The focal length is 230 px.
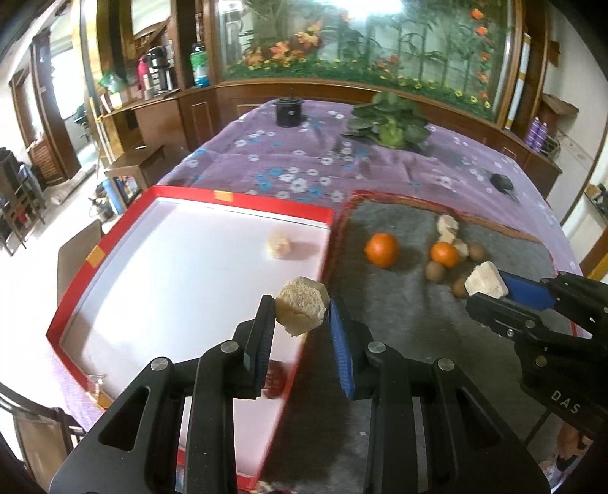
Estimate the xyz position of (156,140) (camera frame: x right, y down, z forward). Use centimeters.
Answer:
(-100.7, -74.7, 127.5)

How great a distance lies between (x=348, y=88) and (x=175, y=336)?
131.6 centimetres

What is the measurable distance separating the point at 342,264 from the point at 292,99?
1.386 ft

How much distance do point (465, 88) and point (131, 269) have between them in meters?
1.688

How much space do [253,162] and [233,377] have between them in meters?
0.359

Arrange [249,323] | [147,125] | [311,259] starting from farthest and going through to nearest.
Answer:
[147,125] → [311,259] → [249,323]

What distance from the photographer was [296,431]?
5.05 inches

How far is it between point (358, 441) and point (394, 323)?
0.104 m

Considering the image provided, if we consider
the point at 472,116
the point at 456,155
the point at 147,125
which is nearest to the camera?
the point at 456,155

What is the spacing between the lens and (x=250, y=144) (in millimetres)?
417

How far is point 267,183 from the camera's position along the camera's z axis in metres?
0.324

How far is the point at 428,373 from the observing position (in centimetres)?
6.6

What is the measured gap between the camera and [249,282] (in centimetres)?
21.3

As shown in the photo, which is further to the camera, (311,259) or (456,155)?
(456,155)

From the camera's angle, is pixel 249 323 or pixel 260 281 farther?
pixel 260 281

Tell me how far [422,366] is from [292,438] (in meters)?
0.117

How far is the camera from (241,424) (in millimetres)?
131

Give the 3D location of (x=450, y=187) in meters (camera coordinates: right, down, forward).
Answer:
(0.255, -0.104, 0.334)

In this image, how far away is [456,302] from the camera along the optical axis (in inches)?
7.77

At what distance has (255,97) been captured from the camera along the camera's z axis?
1.152 meters

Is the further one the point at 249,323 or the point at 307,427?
the point at 307,427

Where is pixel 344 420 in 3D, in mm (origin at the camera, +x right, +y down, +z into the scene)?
(31, 124, 134)

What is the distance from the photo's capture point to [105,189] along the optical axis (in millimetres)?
1222
